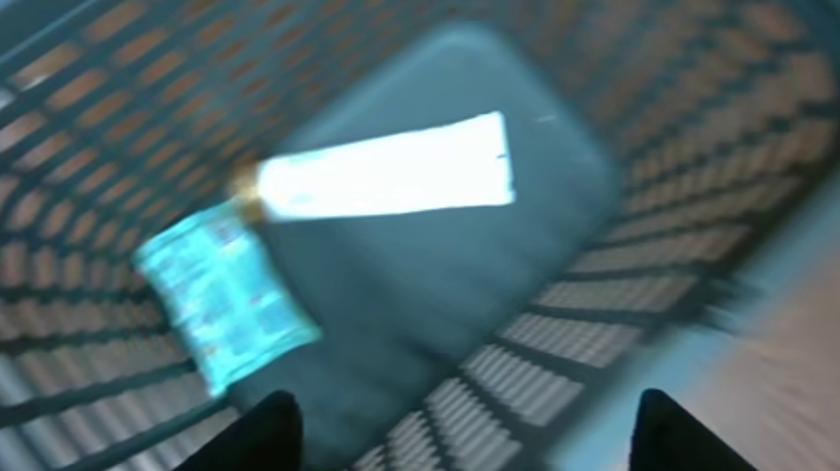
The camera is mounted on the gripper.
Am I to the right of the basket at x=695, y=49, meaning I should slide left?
nope
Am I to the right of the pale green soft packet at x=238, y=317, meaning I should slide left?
yep
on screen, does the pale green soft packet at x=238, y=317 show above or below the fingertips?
above
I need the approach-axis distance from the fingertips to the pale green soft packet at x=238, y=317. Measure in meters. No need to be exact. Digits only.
0.28
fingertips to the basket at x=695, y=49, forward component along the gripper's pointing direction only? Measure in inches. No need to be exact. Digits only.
10
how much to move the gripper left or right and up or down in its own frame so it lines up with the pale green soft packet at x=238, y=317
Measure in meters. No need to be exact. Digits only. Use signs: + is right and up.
-0.17, -0.18
